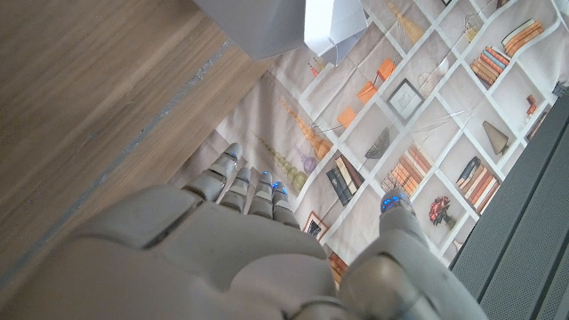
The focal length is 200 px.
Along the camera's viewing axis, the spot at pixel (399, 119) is 622 millimeters out.
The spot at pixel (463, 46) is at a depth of 671 millimeters.
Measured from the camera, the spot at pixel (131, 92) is 187 millimeters away.
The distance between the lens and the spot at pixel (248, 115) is 537 millimeters.
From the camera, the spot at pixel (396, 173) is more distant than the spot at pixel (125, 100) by 432 millimeters.
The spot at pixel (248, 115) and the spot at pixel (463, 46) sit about 753 millimeters from each other.
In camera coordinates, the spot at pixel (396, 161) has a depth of 620 millimeters.
